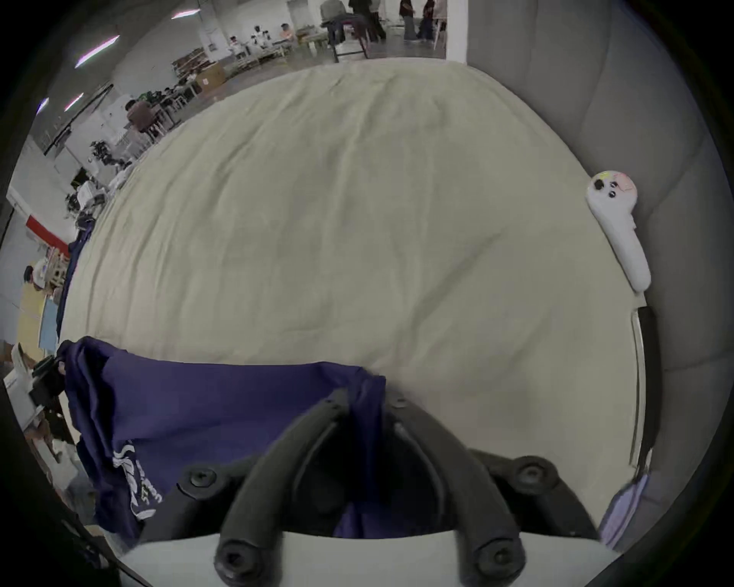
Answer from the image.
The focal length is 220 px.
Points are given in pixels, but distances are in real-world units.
the spot at pixel [461, 424] to the spot at pixel [491, 278] straight line:
9.9 centimeters
the spot at pixel [279, 214] to the spot at pixel [182, 254] straight line:
12.7 centimeters
the spot at pixel [371, 196] to the spot at pixel [421, 183] straight line:
4.6 centimeters
